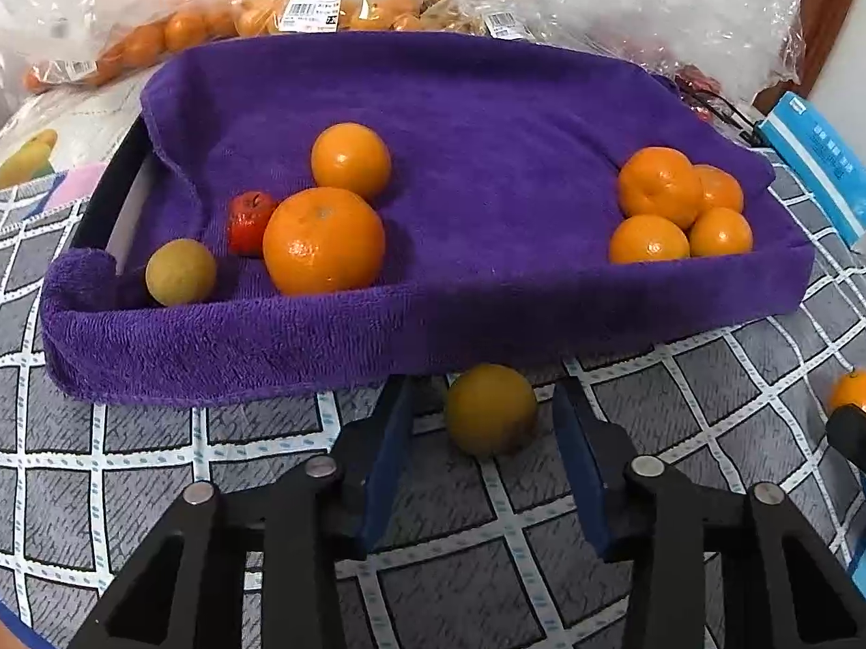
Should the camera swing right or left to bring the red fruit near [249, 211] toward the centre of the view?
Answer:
left
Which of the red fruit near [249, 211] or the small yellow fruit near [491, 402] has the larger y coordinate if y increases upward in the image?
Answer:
the red fruit
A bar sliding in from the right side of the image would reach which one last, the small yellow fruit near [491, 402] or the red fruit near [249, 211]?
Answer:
the red fruit
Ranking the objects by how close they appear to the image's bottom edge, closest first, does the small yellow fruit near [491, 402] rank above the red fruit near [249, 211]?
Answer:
yes
